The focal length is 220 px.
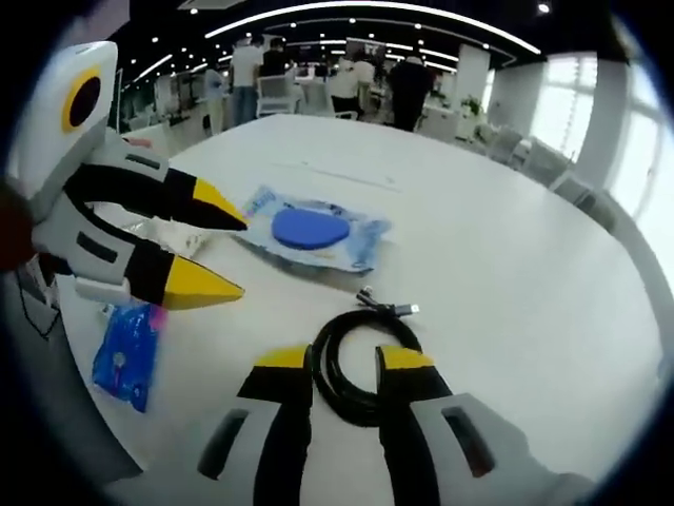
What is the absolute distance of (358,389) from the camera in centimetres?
15.4

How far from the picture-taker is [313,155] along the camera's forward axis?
0.527 metres

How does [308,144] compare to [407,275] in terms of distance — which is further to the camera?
[308,144]

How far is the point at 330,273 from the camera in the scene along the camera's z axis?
25.5cm

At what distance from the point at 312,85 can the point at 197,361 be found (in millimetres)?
3217

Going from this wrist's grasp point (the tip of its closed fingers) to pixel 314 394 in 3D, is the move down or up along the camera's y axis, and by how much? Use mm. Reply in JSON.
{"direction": "down", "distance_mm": 66}

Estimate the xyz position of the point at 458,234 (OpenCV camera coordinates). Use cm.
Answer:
(19.2, -2.3, 33.1)

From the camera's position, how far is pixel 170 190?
0.103m

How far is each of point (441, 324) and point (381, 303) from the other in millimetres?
71

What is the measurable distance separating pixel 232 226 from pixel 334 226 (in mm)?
163

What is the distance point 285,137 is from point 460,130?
274.4cm

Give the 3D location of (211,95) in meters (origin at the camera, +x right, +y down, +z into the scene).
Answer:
(-2.284, -2.691, 2.725)

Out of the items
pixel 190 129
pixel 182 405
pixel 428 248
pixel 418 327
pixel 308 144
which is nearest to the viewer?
pixel 182 405

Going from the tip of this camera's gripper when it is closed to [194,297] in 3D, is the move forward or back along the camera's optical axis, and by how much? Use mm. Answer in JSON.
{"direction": "back", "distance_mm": 37}

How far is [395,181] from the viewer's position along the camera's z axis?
17.57 inches

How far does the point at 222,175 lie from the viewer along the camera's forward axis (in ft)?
1.415

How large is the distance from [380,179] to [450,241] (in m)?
0.205

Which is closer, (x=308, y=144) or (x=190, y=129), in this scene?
(x=308, y=144)

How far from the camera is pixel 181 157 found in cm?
53.6

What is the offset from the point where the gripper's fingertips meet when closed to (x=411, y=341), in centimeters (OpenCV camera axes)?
(5.3, 3.0, 5.9)

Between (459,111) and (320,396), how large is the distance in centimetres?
324.5

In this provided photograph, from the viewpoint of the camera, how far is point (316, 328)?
0.205 m

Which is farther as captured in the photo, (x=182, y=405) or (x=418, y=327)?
(x=418, y=327)

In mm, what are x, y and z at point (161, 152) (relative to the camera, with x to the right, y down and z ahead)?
(-1600, -859, 1364)

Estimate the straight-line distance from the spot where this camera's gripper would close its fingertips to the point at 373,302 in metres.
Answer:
0.091

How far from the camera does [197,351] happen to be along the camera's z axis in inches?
6.58

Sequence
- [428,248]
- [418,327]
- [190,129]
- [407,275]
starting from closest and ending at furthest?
[418,327], [407,275], [428,248], [190,129]
